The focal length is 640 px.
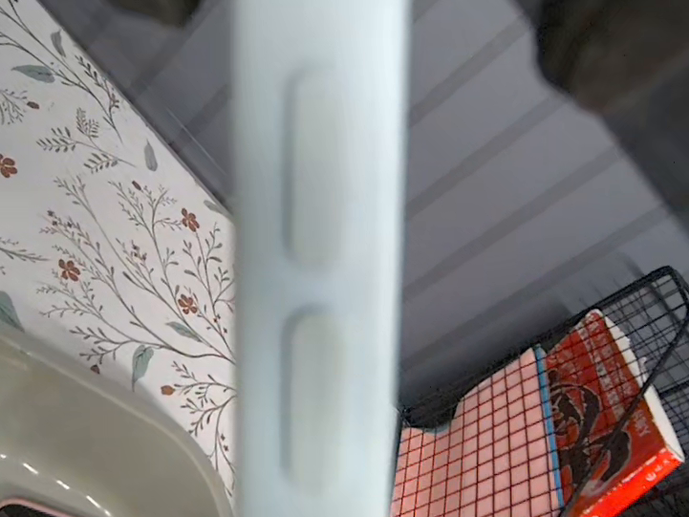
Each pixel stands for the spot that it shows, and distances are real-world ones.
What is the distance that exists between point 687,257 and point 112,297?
409mm

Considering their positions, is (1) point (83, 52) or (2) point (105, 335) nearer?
(2) point (105, 335)

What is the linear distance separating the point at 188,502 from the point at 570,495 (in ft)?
0.76

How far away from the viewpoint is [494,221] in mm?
507

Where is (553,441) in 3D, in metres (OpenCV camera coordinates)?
(0.137, 0.112, 0.440)

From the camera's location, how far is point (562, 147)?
473 millimetres

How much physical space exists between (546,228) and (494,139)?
76 millimetres

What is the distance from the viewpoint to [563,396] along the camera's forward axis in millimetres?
467

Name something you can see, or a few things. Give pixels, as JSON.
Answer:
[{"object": "pale blue case", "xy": [315, 168]}]

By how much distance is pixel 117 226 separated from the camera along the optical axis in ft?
1.45

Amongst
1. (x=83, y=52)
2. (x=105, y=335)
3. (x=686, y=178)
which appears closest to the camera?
(x=105, y=335)

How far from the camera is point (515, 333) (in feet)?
1.77

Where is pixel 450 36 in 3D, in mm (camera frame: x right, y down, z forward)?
(75, -151, 467)

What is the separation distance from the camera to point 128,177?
0.48 metres

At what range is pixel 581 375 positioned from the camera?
468mm

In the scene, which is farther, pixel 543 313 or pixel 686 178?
pixel 543 313

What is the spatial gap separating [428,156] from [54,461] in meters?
0.33

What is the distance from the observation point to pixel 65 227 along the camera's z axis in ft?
1.33
